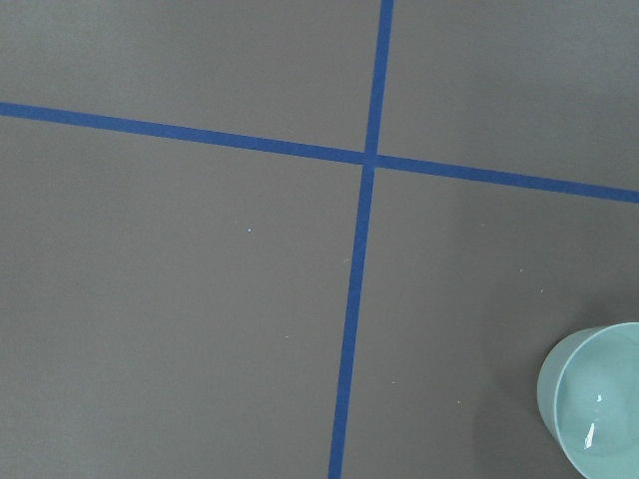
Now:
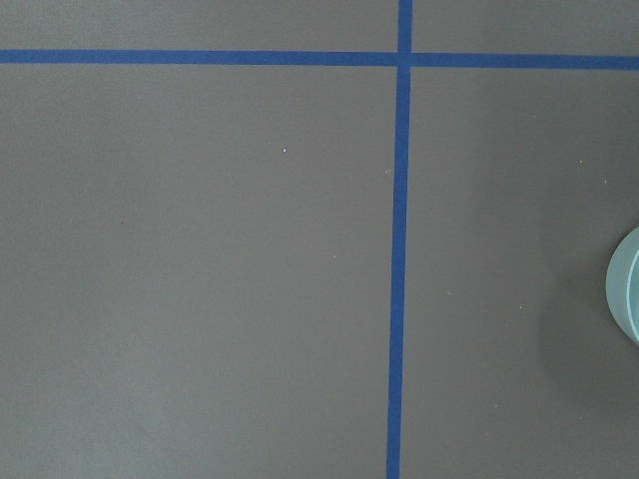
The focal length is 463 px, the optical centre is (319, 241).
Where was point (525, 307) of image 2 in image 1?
[462, 403]
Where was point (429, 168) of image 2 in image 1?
[384, 262]
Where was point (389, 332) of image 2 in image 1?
[332, 417]
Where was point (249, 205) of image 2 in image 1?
[208, 279]
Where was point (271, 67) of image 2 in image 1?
[245, 151]
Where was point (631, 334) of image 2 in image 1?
[555, 435]
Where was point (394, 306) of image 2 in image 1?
[340, 392]
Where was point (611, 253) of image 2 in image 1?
[543, 358]
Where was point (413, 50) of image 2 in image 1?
[379, 152]
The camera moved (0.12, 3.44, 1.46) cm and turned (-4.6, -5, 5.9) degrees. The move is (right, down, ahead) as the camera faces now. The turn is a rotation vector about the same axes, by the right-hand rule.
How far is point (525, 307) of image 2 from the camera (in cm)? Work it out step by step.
Same point in image 1: (462, 403)
Lens distortion: small
With the camera's turn undone = (462, 403) rotated by (4.6, 5, -5.9) degrees = (518, 349)
Disparity in y = 349 - 307 = 42 px
Pixels from centre = 349 - 241 = 108 px
Depth = (focal length × move down - pixels from centre × move ahead) / disparity = (463 × 3.44 - 108 × 1.46) / 42 = (1592.72 - 157.68) / 42 = 1435.04 / 42 = 34.2 cm
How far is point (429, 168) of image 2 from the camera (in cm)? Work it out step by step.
Same point in image 1: (384, 262)
Lens distortion: small
With the camera's turn undone = (384, 262) rotated by (4.6, 5, -5.9) degrees = (426, 216)
Disparity in y = 216 - 168 = 48 px
Pixels from centre = 216 - 241 = -25 px
Depth = (focal length × move down - pixels from centre × move ahead) / disparity = (463 × 3.44 - (-25) × 1.46) / 48 = (1592.72 - (-36.5)) / 48 = 1629.22 / 48 = 33.9 cm
